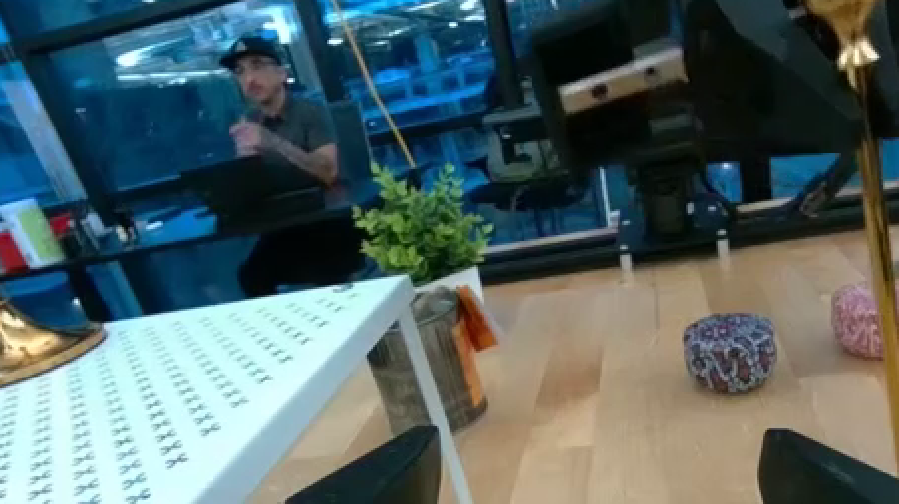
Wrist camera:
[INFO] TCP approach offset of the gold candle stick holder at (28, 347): 17.7 cm
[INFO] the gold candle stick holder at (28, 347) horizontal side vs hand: left
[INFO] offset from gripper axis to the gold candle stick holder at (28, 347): left: 24.4 cm; down: 4.6 cm
